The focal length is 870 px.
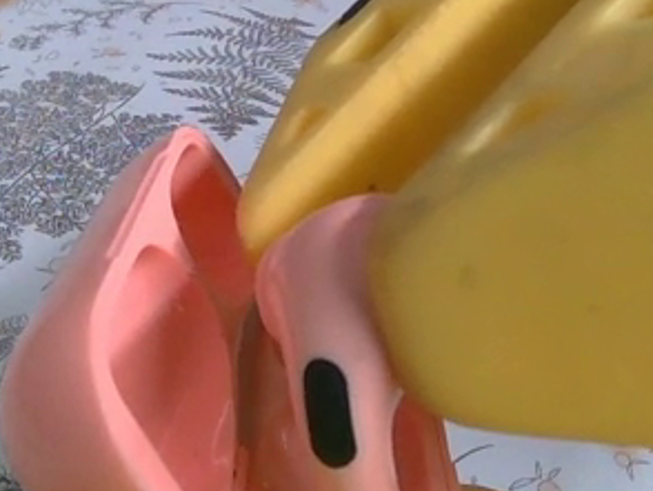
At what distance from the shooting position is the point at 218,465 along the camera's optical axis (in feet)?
0.230

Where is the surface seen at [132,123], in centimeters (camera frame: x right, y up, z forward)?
(-9.4, 5.9, 41.5)

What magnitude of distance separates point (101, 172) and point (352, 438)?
0.334 m

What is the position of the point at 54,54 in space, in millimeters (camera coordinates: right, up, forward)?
(-144, 101, 452)

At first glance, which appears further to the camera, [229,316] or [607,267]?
[229,316]

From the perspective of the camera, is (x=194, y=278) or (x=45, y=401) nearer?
(x=45, y=401)

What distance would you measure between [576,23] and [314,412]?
33 millimetres

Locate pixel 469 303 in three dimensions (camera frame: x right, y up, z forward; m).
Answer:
(0.009, -0.004, 0.055)

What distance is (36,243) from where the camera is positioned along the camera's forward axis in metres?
0.334

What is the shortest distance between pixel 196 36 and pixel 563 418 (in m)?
0.472

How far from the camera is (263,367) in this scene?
0.084m

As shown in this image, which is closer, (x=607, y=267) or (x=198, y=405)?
(x=607, y=267)

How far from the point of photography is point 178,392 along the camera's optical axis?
0.073m

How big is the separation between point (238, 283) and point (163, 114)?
13.49 inches

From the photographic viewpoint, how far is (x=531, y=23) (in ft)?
0.292

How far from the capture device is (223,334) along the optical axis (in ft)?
0.277

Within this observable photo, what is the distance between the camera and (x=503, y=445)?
0.298m

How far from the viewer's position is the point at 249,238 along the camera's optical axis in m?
0.076

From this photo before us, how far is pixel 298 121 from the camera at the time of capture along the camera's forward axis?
86mm
